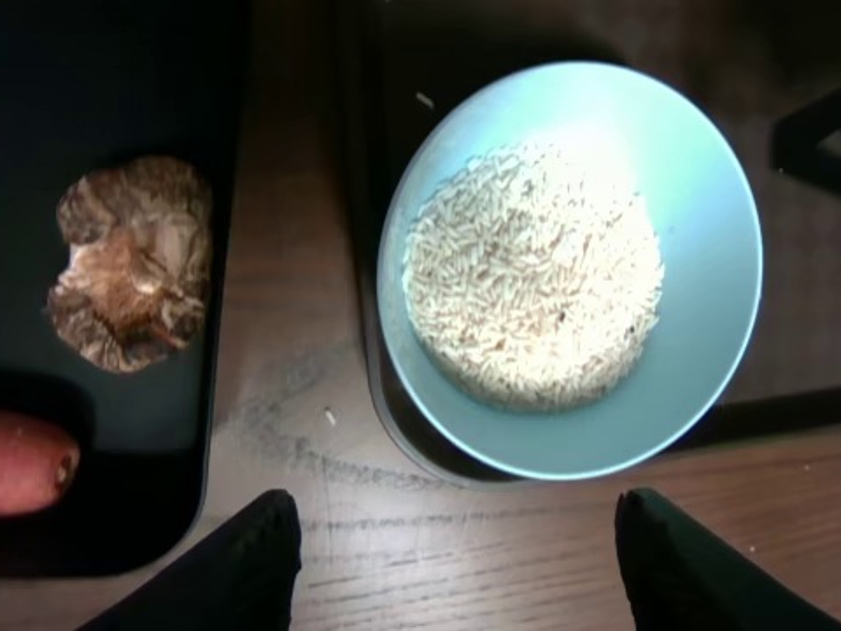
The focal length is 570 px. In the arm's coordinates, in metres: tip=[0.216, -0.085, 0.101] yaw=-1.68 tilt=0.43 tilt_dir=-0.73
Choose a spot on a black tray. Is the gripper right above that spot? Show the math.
Black tray: pixel (53, 88)
Where the gripper would land: (377, 379)
Error right in the picture ≈ -0.096 m
Error up in the picture ≈ 0.091 m
Picture right, in the arm's axes = (cos(yaw), sin(yaw)) = (cos(-1.68), sin(-1.68)) = (-0.109, -0.994)
Picture up, in the arm's axes = (-sin(yaw), cos(yaw)) = (0.994, -0.109)
Move = error right · picture right + error up · picture up = -0.096 · (-0.109, -0.994) + 0.091 · (0.994, -0.109) = (0.101, 0.086) m
New position = tip + move = (0.216, -0.085) + (0.101, 0.086) = (0.317, 0.001) m
Length of the move = √(0.101² + 0.086²) = 0.133 m
Lined up (within 0.02 m)? 0.133 ≥ 0.02, so no
